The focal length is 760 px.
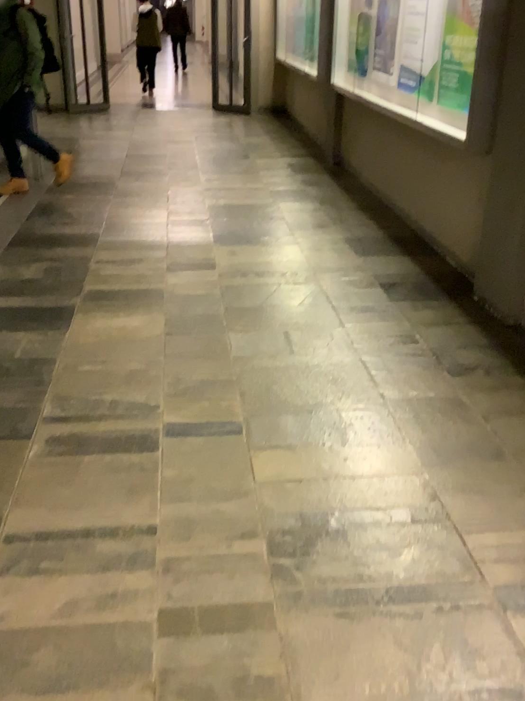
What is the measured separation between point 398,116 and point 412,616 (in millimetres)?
3759

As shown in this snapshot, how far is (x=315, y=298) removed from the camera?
4.07 meters

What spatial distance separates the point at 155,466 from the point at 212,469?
19cm

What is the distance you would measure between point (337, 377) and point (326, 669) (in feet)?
5.24

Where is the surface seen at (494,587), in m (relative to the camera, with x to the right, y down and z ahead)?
(0.62, 0.64, 2.02)

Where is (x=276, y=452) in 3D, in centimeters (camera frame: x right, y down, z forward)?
(5, 35, 264)

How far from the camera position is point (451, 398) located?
120 inches

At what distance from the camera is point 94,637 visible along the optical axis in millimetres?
1827

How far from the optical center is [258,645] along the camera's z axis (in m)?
1.82

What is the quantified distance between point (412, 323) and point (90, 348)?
5.16 ft

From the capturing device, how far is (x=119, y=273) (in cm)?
437

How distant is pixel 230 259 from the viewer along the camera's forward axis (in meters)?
4.63

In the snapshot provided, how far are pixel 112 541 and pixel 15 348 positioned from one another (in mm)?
1536

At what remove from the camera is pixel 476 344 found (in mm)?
3562

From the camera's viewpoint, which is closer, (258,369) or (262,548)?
(262,548)

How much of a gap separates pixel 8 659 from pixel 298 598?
2.36ft

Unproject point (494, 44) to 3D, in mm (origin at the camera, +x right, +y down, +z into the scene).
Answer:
(1139, -1500, 3746)

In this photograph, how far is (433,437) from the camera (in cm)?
277

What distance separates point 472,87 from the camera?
3953 mm
